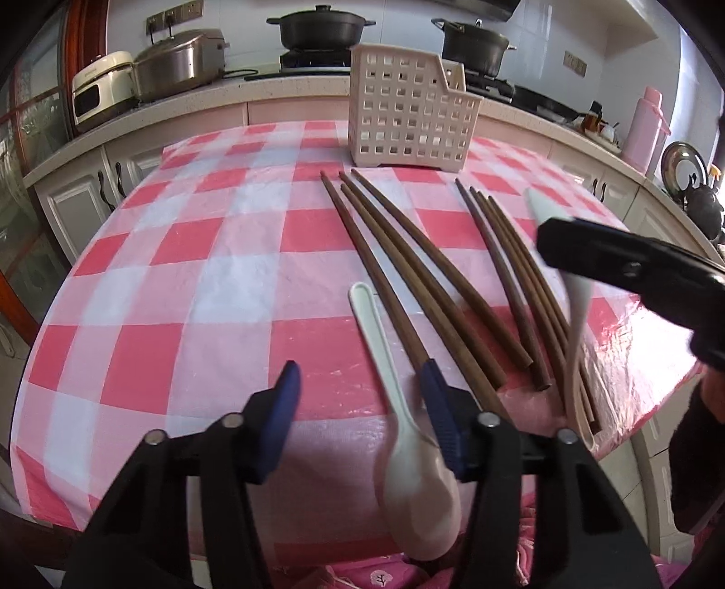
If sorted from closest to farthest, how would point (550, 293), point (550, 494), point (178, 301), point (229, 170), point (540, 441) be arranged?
1. point (550, 494)
2. point (540, 441)
3. point (178, 301)
4. point (550, 293)
5. point (229, 170)

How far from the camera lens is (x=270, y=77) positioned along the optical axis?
0.420 meters

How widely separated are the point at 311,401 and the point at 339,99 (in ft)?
1.721

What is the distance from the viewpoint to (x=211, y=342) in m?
0.138

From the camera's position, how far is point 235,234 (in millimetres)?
201

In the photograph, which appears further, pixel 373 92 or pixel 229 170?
pixel 229 170

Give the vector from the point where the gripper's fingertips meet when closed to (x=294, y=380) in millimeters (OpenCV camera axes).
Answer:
(-28, -1, -20)

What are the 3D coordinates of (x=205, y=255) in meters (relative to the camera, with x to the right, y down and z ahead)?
(-0.116, -0.031, 0.183)

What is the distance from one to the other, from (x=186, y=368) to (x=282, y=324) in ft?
0.197

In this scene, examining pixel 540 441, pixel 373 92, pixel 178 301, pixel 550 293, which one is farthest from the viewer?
pixel 373 92

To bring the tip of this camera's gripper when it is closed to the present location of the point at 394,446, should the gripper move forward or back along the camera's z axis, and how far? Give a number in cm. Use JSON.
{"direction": "back", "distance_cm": 2.0}

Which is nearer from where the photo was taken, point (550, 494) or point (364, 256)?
point (550, 494)

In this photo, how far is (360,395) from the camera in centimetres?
12.7

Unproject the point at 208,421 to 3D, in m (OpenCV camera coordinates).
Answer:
(-0.073, 0.059, 0.110)

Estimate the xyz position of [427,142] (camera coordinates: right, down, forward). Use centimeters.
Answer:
(7.7, -18.0, 28.2)

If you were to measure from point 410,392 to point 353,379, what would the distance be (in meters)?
0.028

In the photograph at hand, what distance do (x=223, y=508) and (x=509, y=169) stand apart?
1.640 ft

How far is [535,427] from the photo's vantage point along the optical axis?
115 mm

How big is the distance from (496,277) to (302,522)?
19.4 centimetres

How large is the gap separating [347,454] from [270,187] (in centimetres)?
24.7

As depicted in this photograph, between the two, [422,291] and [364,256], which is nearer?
[422,291]

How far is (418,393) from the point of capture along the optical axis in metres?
0.129

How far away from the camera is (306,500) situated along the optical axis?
9.3 cm

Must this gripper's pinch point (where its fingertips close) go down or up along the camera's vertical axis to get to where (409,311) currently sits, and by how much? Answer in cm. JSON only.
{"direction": "up", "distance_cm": 2.7}

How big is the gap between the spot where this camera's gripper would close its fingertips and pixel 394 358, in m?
0.020

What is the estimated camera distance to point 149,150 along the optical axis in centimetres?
42.0

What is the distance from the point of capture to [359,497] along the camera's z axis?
0.096 m
